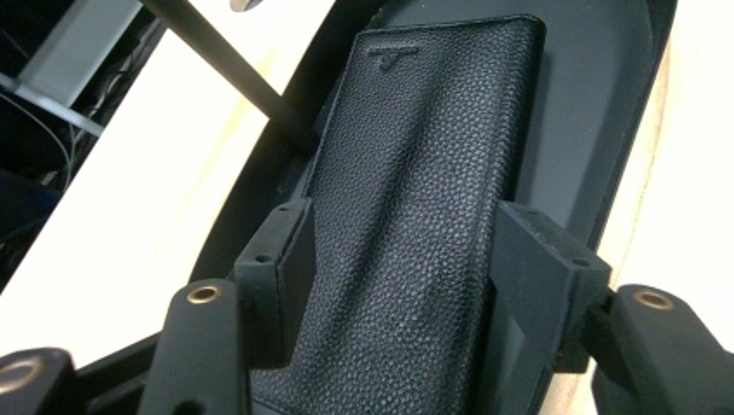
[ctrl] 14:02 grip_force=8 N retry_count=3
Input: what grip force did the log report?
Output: The log reported a grip force of 8 N.
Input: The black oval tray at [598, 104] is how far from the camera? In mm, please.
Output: 159 millimeters, roughly.
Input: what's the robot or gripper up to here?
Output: Looks like grasping or placing a wallet-like item.
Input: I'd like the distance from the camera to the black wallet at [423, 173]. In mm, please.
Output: Somewhere near 162 millimeters.
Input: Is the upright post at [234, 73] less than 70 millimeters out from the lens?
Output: no
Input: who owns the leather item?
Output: Can't tell who owns it from the photo.
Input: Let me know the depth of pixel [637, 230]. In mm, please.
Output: The depth is 139 millimeters.
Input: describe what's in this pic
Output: A dark gripper has its jaws either side of a black pebbled-leather wallet or case lying in a dark rounded tray on a light wooden surface.
